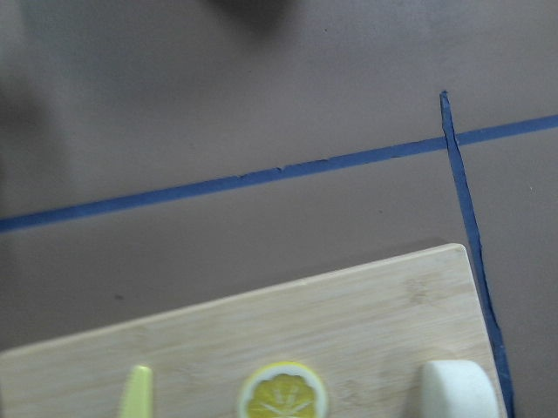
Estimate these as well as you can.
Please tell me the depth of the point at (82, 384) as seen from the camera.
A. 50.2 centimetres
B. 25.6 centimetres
B
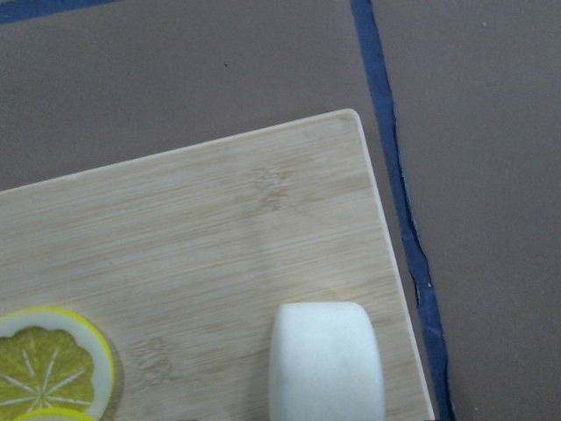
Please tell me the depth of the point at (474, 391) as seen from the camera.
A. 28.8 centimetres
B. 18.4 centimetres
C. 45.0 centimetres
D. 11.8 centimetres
B
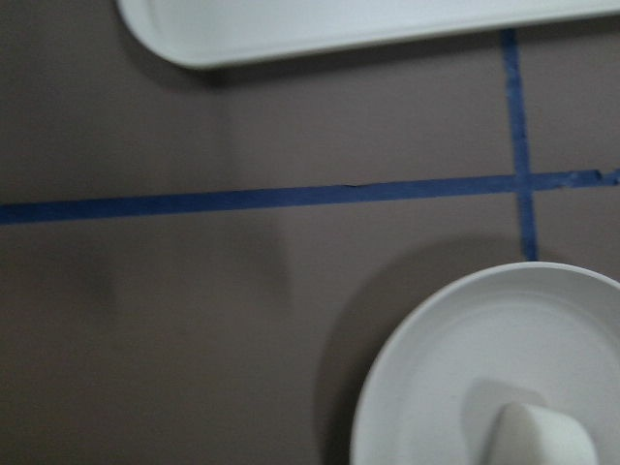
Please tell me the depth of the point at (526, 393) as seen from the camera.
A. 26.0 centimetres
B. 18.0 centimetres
A
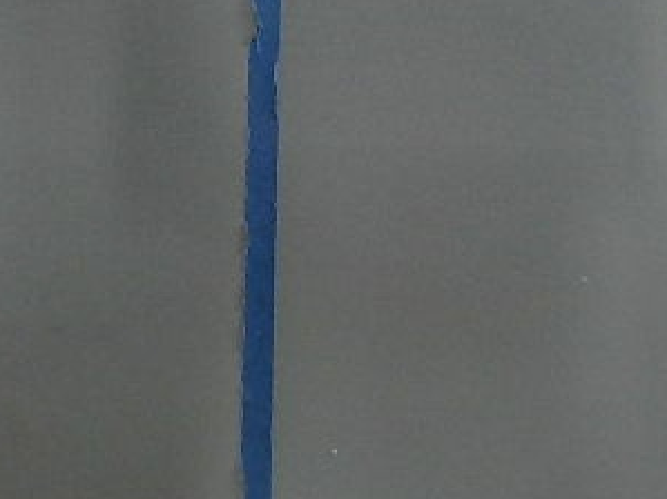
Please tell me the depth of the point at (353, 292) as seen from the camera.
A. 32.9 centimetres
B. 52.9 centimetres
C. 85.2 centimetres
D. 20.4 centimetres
A
